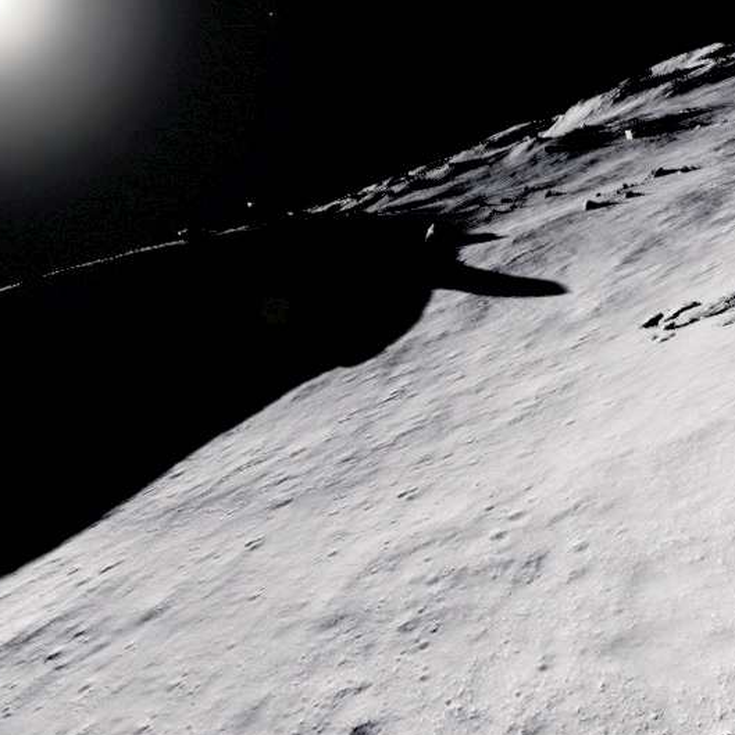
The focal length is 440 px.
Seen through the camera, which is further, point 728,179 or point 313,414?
point 728,179

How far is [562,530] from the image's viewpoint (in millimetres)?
11648

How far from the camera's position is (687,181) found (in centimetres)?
5183

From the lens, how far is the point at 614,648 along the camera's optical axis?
8.05 metres

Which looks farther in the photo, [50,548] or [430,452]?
[50,548]

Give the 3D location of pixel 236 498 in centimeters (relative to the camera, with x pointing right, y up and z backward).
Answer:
(-686, -692, -2268)

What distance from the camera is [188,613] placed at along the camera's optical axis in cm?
1455

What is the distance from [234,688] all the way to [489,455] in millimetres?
11403

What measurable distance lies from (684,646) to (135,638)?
51.6ft

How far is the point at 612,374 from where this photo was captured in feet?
63.7

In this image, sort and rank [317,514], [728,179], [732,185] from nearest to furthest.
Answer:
[317,514] < [732,185] < [728,179]

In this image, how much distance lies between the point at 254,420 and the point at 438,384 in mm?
15379

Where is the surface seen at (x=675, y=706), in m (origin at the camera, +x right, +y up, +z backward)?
(4.84, -5.35, -6.76)

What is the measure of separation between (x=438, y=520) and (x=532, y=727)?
7021 mm

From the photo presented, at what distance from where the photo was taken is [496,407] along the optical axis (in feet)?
69.7

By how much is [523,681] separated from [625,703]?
70.5 inches

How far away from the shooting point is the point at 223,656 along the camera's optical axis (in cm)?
1194

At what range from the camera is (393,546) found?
13833 mm

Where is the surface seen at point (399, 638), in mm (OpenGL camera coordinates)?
(766, -6585, -10340)

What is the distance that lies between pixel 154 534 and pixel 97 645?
323 inches

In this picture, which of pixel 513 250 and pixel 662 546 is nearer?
pixel 662 546

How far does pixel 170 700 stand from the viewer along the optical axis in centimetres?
1107

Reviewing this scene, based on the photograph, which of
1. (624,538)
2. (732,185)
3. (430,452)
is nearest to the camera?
(624,538)
